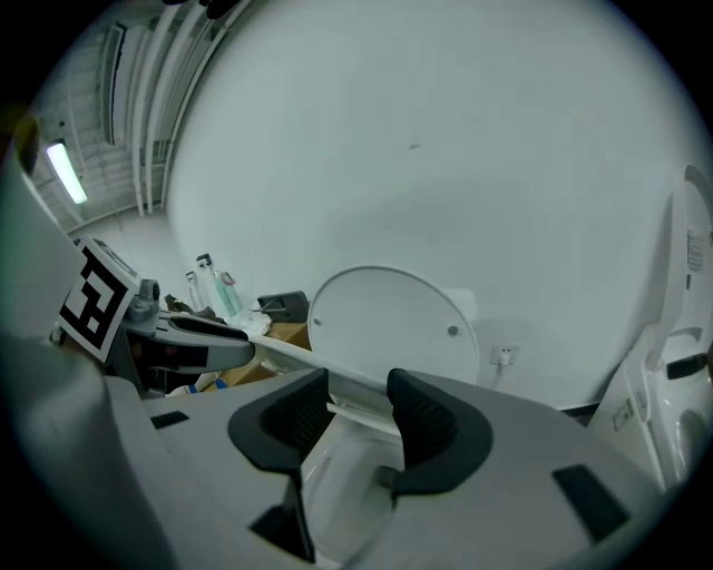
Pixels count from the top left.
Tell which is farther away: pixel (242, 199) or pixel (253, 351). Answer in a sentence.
Checking pixel (242, 199) against pixel (253, 351), the farther from the camera turns out to be pixel (242, 199).
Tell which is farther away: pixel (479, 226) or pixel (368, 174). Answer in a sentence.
Checking pixel (479, 226) against pixel (368, 174), the farther from the camera turns out to be pixel (368, 174).
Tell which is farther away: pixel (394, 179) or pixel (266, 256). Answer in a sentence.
Checking pixel (394, 179) against pixel (266, 256), the farther from the camera turns out to be pixel (266, 256).
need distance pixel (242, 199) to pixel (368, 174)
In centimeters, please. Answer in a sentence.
Taking depth into account, pixel (242, 199) and pixel (368, 174) are 71.4 centimeters apart.
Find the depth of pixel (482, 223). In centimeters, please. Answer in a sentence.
Looking through the camera, pixel (482, 223) is about 32.6 centimeters away.
